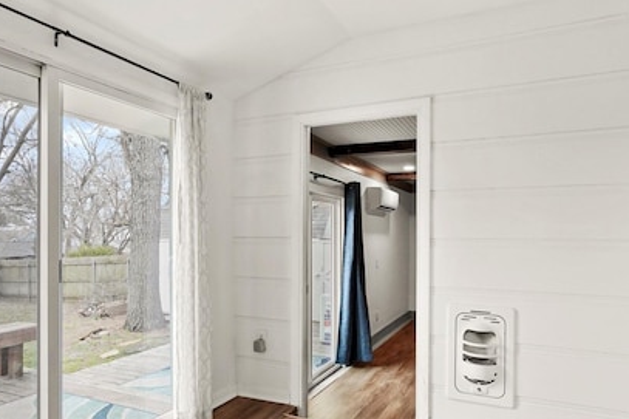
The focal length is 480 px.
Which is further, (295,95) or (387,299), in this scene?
(387,299)

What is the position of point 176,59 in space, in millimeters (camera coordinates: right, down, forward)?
(-867, -935, 2978)

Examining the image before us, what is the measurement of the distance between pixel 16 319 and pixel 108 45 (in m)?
1.49

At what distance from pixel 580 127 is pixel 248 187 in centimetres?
215

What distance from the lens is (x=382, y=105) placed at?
326cm

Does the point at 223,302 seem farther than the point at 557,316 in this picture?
Yes

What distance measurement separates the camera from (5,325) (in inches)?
81.3

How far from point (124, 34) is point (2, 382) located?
1847 millimetres

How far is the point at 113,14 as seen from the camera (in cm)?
237

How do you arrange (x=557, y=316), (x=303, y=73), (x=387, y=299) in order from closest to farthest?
1. (x=557, y=316)
2. (x=303, y=73)
3. (x=387, y=299)

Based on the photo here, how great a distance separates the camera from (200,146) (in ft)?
10.2

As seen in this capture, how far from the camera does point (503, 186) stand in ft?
9.57

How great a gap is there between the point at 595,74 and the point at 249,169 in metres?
2.23

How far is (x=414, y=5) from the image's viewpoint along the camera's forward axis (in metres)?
2.93

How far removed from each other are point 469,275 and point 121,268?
2.06 meters

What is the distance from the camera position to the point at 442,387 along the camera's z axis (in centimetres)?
300

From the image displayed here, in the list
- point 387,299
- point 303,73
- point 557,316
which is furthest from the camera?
point 387,299

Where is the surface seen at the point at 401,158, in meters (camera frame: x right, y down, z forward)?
(1.01, -0.60, 5.88)

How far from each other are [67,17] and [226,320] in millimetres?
2226

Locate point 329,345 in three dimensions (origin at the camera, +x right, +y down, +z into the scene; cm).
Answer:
(15, 146, 510)

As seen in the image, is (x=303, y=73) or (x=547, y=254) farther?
(x=303, y=73)

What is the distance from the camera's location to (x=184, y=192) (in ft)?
9.73

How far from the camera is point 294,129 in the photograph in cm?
349
